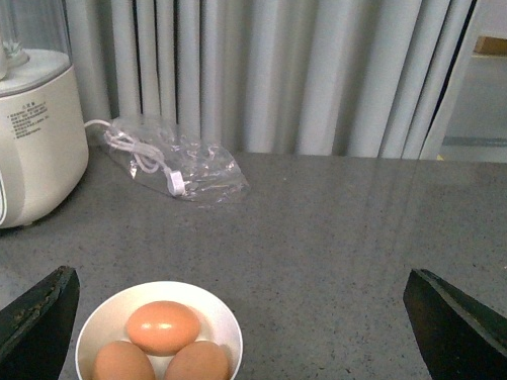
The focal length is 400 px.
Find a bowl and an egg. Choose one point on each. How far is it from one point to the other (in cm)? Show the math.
Bowl: pixel (103, 327), depth: about 30.7 cm
Egg: pixel (162, 325), depth: about 30.6 cm
Difference across the image: about 4.5 cm
Depth difference = 30.7 - 30.6 = 0.1 cm
Total distance = sqrt(difference across the image^2 + depth difference^2) = sqrt(4.5^2 + 0.1^2) = 4.5 cm
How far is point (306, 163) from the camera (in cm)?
64.4
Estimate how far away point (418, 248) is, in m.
0.459
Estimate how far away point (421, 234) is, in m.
0.480
